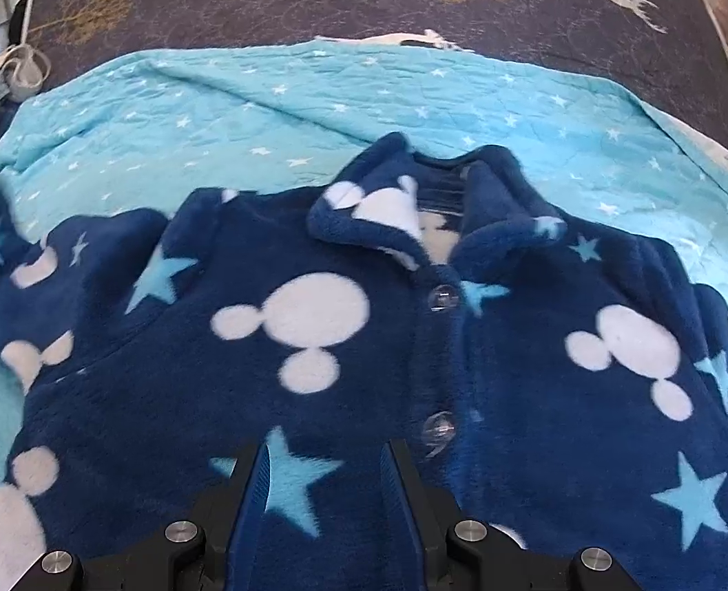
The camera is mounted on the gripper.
i need the depth for the spot at (286, 585)
Report lengths in centimetres. Return JSON.
Answer: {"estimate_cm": 12.1}
i need the depth for the spot at (373, 104)
Report lengths in centimetres. Return JSON.
Answer: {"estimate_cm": 60.7}
i need the depth for the spot at (127, 437)
Report lengths in centimetres. Return JSON.
Answer: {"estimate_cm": 16.1}
